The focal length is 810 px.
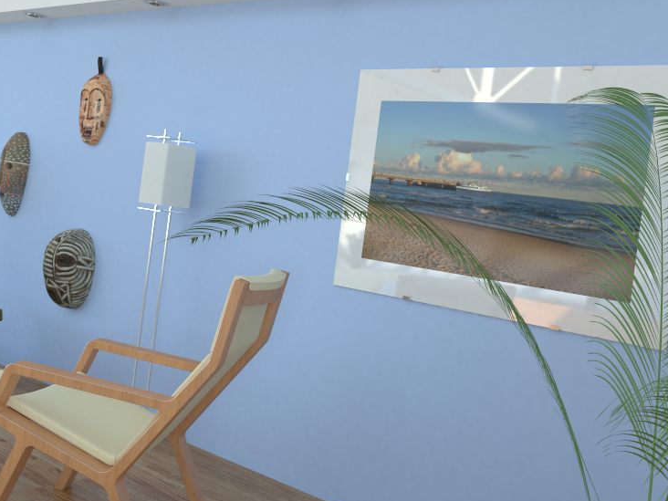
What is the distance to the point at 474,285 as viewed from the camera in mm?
3064

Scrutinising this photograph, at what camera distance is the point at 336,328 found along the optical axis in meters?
3.50

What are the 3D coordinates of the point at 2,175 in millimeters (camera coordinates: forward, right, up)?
(5137, -2080, 472)

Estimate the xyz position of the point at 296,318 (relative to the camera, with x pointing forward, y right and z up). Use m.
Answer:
(3.65, -0.17, -0.31)

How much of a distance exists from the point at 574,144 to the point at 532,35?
46cm

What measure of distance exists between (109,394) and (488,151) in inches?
63.2

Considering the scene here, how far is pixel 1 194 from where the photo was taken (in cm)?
519

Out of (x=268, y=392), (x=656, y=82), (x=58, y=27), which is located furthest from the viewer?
(x=58, y=27)

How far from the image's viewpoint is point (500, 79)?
303 cm

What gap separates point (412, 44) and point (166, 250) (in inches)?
64.0

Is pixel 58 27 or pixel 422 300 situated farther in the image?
pixel 58 27

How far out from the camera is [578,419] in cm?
279

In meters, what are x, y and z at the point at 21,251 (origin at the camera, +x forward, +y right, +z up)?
(5.15, -1.96, 0.00)

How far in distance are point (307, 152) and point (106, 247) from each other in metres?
1.54

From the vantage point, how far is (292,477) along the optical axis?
3.62 metres

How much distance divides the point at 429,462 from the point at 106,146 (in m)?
2.63

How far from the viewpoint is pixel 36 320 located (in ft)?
16.4

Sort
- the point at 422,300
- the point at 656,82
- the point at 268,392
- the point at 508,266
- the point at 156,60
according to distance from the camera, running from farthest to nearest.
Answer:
the point at 156,60
the point at 268,392
the point at 422,300
the point at 508,266
the point at 656,82

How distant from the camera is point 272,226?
148 inches

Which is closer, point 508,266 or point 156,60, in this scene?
point 508,266

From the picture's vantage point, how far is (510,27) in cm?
302

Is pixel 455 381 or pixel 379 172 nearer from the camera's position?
pixel 455 381

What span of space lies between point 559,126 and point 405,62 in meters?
0.76
